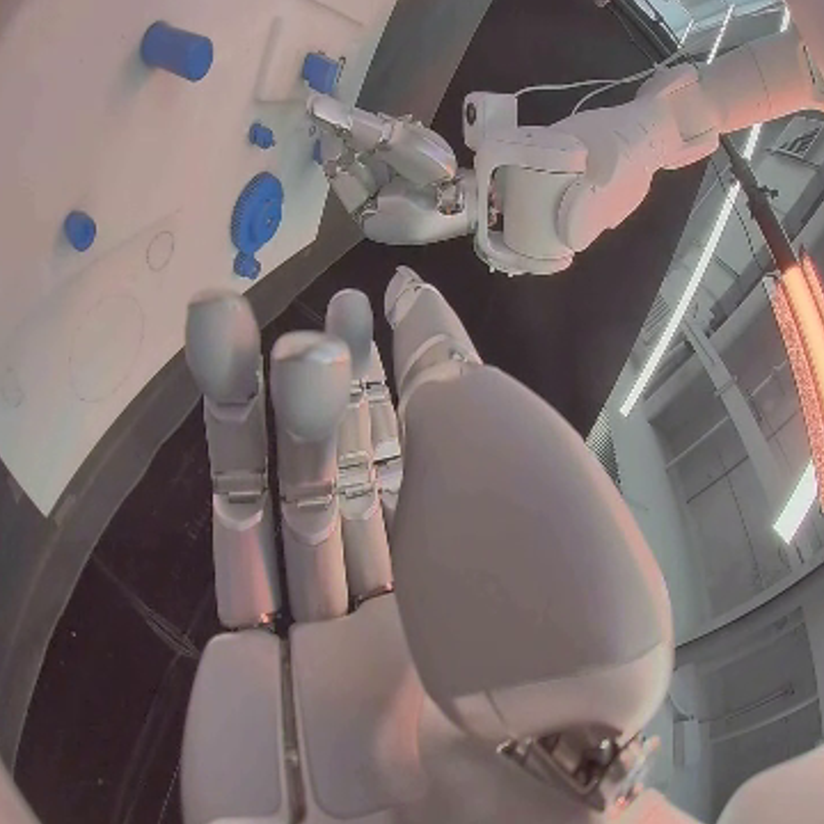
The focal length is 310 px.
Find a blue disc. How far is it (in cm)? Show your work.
Position in the image: (257, 218)
Opposite edges: (253, 253), (261, 174)
Apparent size = sqrt((261 - 253)^2 + (253 - 174)^2) = 79 px
Real size: about 5.7 cm
Distance = focal length * real size / apparent size = 310 * 5.7 / 79 = 22.4 cm
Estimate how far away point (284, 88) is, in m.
0.167
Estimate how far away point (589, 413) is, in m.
1.340
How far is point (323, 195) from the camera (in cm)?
34.8
